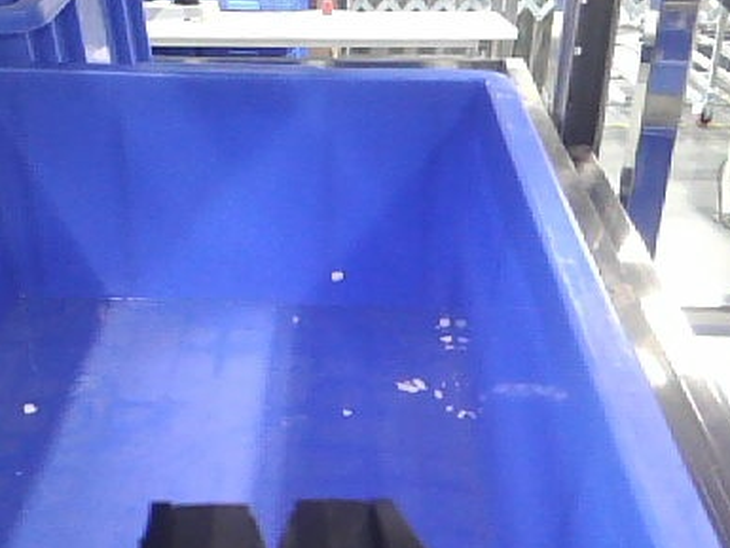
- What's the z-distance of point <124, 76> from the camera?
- about 579 millimeters
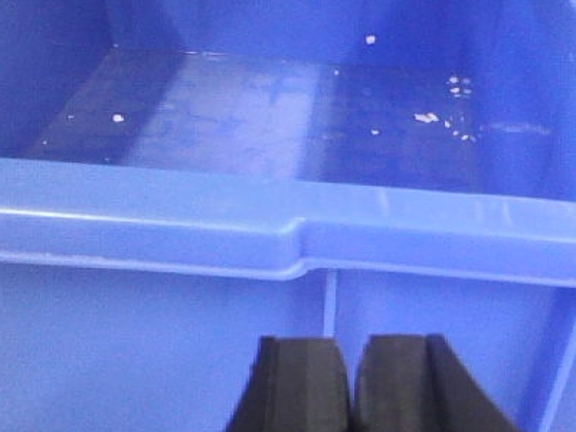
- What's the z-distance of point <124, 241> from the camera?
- about 174 millimeters
